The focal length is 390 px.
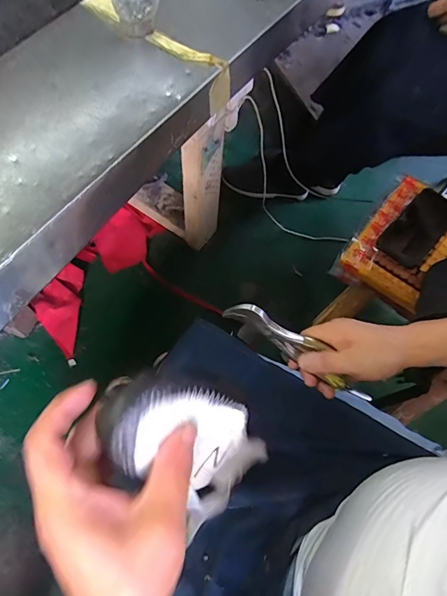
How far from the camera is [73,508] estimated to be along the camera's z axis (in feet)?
0.65

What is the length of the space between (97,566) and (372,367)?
0.31 meters

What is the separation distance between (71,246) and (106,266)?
2.246 ft

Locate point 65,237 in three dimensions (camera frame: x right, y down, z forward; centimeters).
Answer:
(-17.1, -6.4, 42.5)

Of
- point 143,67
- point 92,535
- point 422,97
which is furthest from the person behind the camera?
point 422,97

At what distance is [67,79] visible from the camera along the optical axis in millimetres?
493

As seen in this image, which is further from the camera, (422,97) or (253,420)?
(422,97)

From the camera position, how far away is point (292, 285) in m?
1.13

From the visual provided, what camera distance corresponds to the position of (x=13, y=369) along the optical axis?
3.219 ft

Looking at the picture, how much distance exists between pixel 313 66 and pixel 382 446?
1286 millimetres

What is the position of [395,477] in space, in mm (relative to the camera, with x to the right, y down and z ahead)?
(167, 175, 370)

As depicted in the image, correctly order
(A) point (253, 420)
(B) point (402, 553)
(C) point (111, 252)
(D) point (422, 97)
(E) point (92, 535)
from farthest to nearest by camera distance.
1. (C) point (111, 252)
2. (D) point (422, 97)
3. (A) point (253, 420)
4. (B) point (402, 553)
5. (E) point (92, 535)

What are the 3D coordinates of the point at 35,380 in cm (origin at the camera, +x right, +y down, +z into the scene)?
(-48.2, 21.3, 97.8)

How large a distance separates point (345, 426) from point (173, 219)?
0.81m

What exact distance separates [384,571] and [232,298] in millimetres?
830

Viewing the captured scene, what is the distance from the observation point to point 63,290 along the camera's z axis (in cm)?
105.0

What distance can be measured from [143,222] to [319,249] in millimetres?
518

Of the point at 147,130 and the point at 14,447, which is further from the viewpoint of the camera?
the point at 14,447

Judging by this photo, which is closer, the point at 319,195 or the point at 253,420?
the point at 253,420

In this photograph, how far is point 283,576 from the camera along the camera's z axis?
409mm

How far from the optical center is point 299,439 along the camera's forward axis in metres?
0.45

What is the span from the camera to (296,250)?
3.811 ft

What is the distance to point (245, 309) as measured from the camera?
1.435 ft
